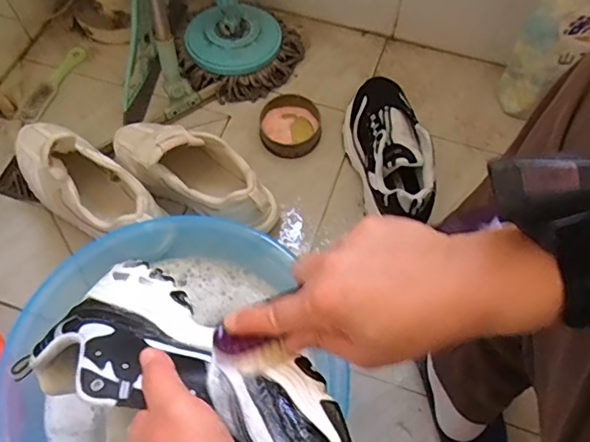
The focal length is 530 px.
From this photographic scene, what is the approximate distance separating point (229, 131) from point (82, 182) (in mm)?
246

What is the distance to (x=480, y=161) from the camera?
0.806m

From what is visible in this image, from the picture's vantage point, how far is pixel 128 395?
1.098ft

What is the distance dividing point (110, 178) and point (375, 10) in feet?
1.726

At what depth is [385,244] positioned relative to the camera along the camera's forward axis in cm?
32.0

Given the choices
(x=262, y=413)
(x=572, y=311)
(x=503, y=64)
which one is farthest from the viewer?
(x=503, y=64)

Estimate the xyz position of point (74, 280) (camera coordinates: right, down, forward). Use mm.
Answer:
(-313, 85, 747)

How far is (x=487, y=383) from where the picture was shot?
0.551m

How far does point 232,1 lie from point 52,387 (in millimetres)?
630

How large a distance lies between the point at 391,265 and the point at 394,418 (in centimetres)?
42.2

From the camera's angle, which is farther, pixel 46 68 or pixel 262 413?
pixel 46 68

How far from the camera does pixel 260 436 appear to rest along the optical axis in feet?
1.066

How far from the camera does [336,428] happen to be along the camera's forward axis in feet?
1.075

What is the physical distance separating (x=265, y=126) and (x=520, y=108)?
409 mm

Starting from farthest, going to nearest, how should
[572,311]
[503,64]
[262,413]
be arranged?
[503,64] > [262,413] > [572,311]

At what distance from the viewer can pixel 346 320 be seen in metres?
0.302

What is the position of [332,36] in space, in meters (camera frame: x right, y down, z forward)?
(0.067, -0.330, 0.938)

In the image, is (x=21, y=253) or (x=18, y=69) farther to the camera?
(x=18, y=69)

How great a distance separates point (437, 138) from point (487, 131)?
0.078 m

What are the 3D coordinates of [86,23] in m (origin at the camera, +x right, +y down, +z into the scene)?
(-0.367, -0.346, 0.924)

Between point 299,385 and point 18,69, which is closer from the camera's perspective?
point 299,385

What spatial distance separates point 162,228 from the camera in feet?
2.211

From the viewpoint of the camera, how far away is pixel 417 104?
0.871 m
